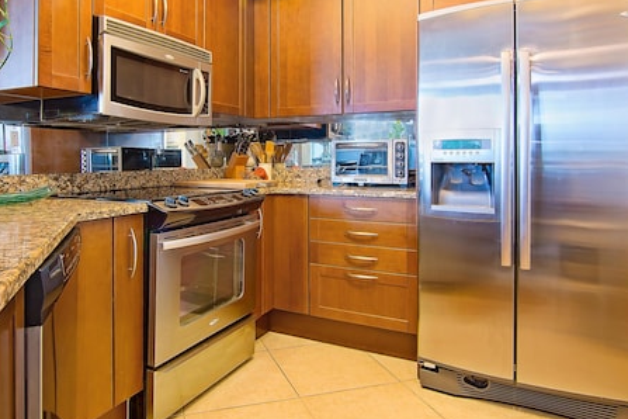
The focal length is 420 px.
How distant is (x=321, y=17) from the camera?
102 inches

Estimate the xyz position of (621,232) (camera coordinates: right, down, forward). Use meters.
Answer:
(1.16, 0.08, 1.77)

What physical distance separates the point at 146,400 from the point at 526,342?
5.12 ft

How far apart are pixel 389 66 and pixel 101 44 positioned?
156 centimetres

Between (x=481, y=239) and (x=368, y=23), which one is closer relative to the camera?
(x=481, y=239)

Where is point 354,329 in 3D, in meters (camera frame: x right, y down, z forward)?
(0.22, 0.68, 2.49)

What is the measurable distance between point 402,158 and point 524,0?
96 centimetres

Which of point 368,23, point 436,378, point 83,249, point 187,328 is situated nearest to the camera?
point 83,249

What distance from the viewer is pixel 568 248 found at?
1831mm

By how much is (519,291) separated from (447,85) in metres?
0.93

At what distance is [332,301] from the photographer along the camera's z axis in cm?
245

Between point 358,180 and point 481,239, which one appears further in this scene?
point 358,180

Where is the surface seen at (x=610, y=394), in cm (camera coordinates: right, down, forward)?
(113, 71, 183)

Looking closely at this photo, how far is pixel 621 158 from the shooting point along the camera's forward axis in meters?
1.75

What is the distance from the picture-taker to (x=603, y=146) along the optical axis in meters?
1.77

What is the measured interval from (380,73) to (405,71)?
0.14m

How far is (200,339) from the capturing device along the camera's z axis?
72.6 inches

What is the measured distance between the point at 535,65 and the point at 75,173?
209cm

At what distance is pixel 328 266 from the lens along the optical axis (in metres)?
2.44

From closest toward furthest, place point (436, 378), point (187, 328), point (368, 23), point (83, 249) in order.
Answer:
1. point (83, 249)
2. point (187, 328)
3. point (436, 378)
4. point (368, 23)

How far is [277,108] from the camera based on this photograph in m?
2.73

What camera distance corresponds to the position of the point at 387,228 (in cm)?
229

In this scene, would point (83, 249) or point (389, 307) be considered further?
point (389, 307)
